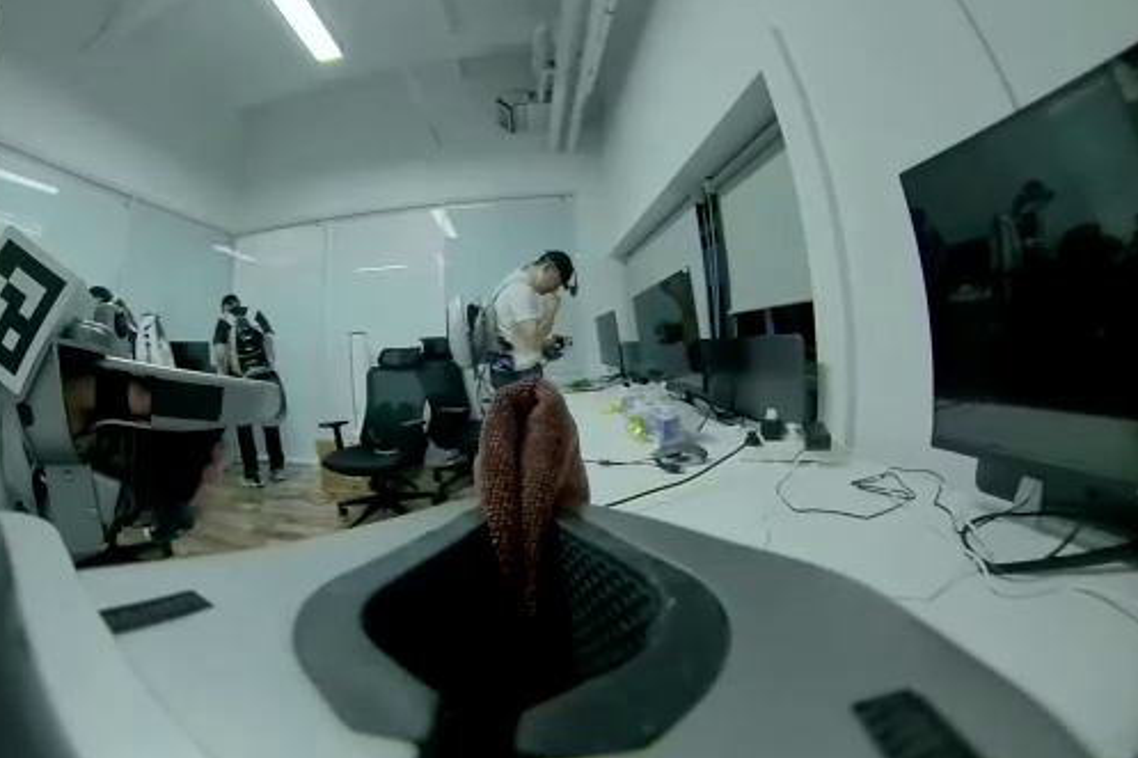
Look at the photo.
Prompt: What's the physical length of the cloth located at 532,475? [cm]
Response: 5.5 centimetres

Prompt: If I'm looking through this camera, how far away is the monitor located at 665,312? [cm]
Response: 113.6 centimetres

